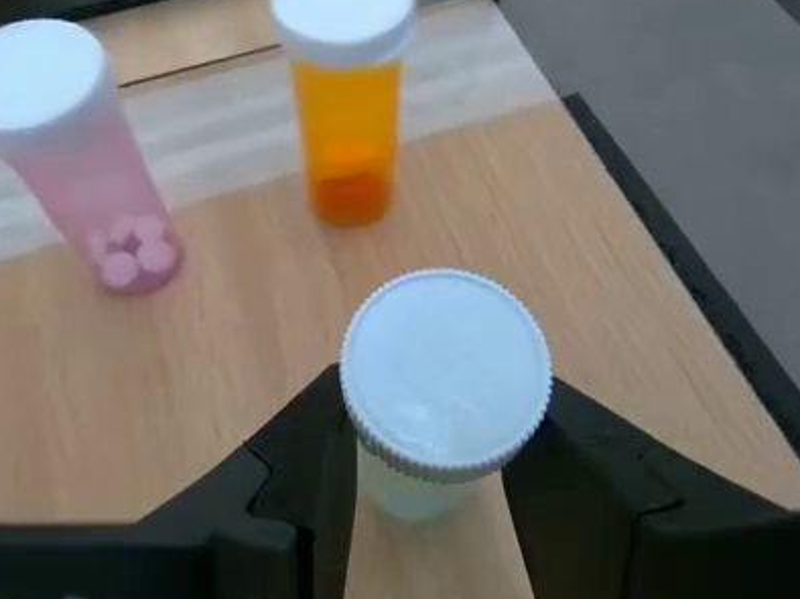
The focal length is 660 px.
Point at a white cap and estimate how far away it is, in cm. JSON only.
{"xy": [447, 374], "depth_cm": 8.7}
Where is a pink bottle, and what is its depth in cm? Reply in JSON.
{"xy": [33, 80], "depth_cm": 10.8}
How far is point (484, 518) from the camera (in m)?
0.13
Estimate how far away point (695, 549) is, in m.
0.05
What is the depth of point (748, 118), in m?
1.39
